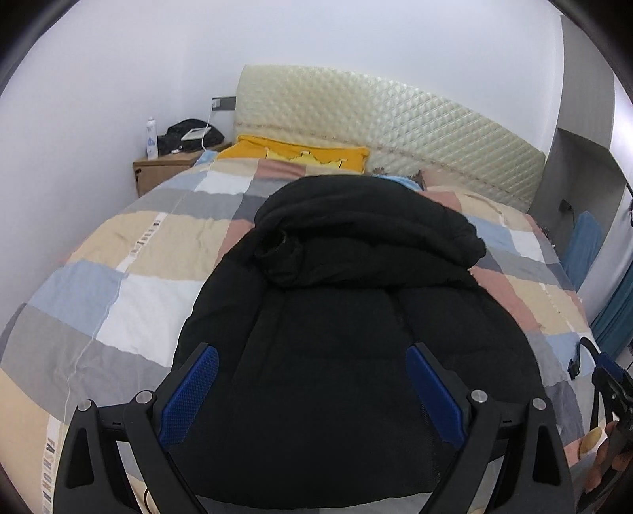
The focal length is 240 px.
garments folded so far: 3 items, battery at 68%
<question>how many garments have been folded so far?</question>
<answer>3 items</answer>
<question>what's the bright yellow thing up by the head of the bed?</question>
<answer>It's a pillow.</answer>
<question>Given the yellow pillow seen at (x=300, y=154) and the black puffer jacket seen at (x=356, y=316), return the one closer to the camera.</question>
<answer>black puffer jacket</answer>
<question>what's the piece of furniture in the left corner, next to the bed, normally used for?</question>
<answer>It holds small things within reach of the bed.</answer>
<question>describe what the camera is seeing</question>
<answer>A black padded jacket lies spread out on a checked bedspread in a bedroom, with gripper jaws with blue pads in the foreground.</answer>
